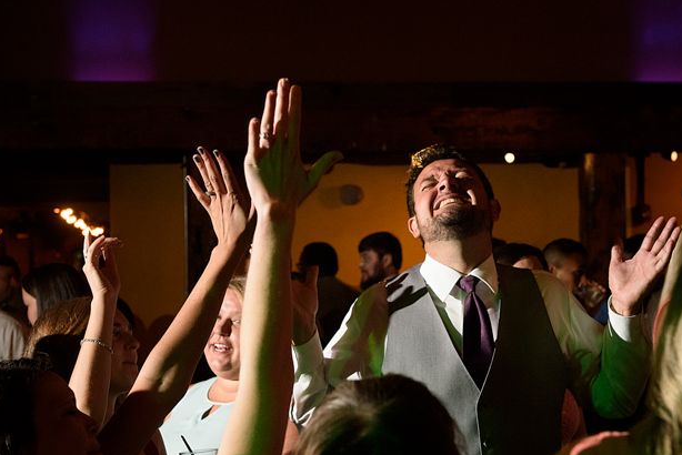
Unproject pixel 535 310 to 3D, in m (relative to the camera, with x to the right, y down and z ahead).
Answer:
(0.47, 0.20, 1.71)

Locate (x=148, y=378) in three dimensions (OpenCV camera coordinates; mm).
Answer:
(-324, 257, 1232)

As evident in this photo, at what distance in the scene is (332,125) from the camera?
432 cm

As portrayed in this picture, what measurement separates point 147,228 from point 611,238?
3.66 m

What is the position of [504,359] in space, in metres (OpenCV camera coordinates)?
(0.37, 0.30, 1.61)

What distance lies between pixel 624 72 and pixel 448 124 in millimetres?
1095

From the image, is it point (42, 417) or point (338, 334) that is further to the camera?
point (338, 334)

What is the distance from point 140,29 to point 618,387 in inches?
133

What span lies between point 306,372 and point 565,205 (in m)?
5.25

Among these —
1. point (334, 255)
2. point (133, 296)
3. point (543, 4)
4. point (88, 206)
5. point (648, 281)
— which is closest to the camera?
point (648, 281)

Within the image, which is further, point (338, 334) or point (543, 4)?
point (543, 4)

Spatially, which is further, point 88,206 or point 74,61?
point 88,206

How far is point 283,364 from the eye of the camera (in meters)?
0.84

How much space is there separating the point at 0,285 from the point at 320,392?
3506 mm

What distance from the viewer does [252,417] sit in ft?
2.65

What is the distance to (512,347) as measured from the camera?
5.35 ft

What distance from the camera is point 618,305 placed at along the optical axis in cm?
159

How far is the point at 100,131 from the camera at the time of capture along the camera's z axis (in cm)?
435

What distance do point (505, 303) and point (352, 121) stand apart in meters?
2.75

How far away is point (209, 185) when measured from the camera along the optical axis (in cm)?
122

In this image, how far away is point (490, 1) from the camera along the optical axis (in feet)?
12.2

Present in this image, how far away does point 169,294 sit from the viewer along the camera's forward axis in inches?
234

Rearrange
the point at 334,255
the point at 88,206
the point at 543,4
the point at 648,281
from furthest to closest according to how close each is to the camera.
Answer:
the point at 88,206
the point at 334,255
the point at 543,4
the point at 648,281
